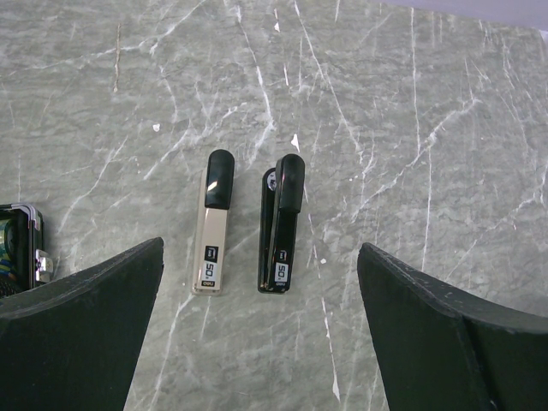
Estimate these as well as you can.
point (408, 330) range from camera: 92 millimetres
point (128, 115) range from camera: 398 millimetres
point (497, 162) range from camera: 545 millimetres
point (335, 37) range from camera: 533 millimetres
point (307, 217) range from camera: 419 millimetres
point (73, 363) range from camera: 84 millimetres
